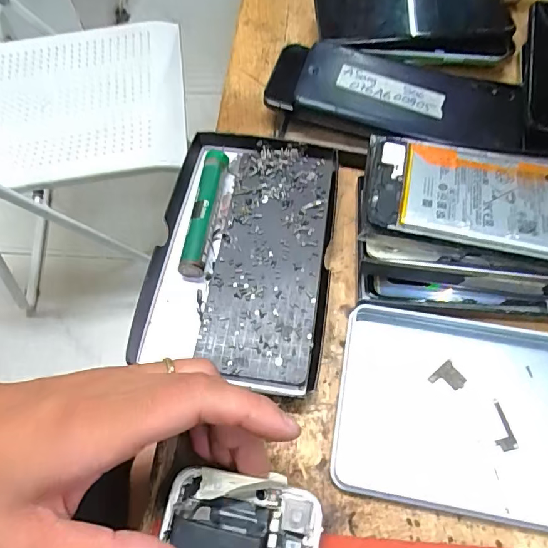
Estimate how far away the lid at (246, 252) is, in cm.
29.0
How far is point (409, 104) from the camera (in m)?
0.325
